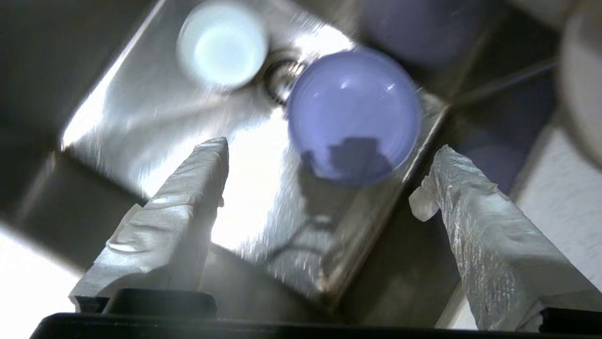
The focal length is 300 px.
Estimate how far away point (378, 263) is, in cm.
41.4
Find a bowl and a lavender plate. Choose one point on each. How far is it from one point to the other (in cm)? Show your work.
Bowl: pixel (221, 44), depth: about 42.2 cm
Lavender plate: pixel (352, 104), depth: about 46.6 cm
Offset in the image plane: about 20.4 cm
Depth offset = 46.6 - 42.2 = 4.4 cm
Straight-line distance = sqrt(offset in the image plane^2 + depth offset^2) = sqrt(20.4^2 + 4.4^2) = 20.9 cm
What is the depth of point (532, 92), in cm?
32.6
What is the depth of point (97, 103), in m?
0.445
